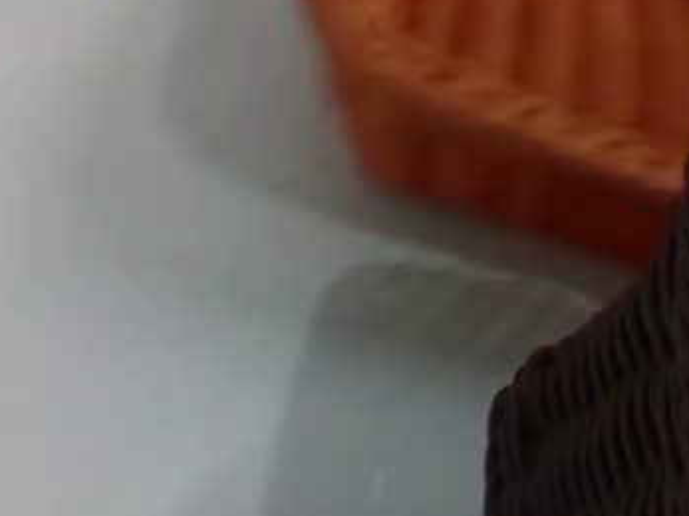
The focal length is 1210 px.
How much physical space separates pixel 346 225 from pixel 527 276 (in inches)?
2.52

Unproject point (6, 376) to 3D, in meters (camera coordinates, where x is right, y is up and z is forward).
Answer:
(-0.095, -0.033, 0.353)

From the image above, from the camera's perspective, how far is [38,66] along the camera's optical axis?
413 mm

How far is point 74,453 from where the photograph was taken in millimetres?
345

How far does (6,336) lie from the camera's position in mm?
360

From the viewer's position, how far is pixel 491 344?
39.1 centimetres

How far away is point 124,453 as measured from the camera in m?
0.347

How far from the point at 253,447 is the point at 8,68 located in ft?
0.506

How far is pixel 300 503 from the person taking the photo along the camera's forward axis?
0.349m

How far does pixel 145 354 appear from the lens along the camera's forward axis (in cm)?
36.5

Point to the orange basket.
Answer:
[656,8]

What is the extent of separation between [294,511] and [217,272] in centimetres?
8.1

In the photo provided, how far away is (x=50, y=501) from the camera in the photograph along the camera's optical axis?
0.337 meters

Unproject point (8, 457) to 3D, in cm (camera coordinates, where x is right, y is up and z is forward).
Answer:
(-9.1, -5.4, 34.1)

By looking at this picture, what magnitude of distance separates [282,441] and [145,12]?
17.0cm
